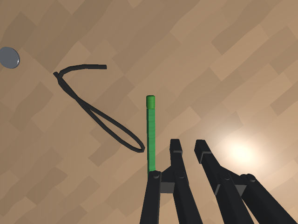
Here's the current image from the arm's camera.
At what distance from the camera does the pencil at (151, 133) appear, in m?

0.134 m

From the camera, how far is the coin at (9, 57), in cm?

12.8 cm

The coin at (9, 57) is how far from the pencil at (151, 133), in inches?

6.1 in

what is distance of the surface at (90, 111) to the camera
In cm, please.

13.6 cm

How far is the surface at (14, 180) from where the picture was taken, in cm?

15.5 cm

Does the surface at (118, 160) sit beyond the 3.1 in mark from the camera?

yes

